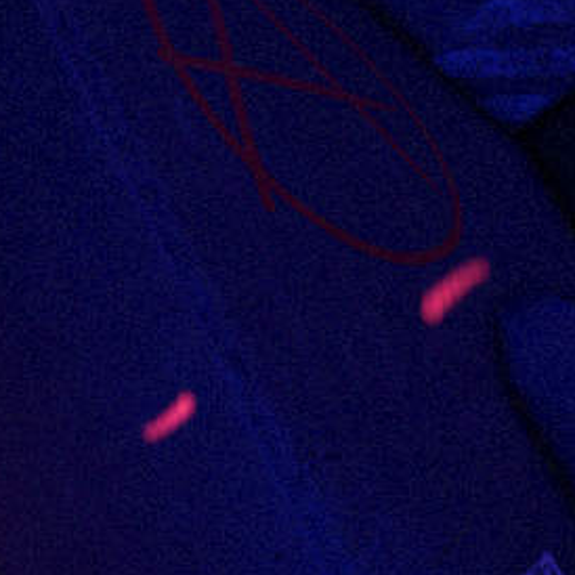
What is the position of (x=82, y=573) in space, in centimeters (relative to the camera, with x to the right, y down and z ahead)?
(-92, 129, 288)

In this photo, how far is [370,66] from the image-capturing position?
12.2 ft

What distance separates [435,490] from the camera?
2303mm

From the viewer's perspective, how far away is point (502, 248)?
143 inches

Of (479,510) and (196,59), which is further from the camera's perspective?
(196,59)

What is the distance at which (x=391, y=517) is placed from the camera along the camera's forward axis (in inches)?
82.8

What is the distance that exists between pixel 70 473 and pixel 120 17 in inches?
71.2

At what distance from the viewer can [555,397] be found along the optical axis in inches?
113

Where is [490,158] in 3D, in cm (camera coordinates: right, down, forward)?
(122, -75, 416)

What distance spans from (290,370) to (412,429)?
556 mm

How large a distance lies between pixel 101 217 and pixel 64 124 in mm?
357

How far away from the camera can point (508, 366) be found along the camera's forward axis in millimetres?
3022

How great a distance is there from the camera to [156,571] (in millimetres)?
2480

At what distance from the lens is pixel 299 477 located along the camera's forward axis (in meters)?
1.96

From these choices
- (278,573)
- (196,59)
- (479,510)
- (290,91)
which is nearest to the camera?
(278,573)

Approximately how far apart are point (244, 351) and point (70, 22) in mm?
1277

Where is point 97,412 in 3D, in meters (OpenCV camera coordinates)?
(-0.74, 0.50, 2.58)

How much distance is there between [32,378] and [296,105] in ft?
5.43

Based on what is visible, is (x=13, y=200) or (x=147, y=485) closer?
(x=147, y=485)

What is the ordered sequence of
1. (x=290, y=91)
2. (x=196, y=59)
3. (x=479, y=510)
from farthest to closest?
(x=290, y=91) > (x=196, y=59) > (x=479, y=510)

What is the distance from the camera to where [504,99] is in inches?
174

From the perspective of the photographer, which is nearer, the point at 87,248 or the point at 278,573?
the point at 278,573

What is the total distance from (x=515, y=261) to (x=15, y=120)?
2.52 m
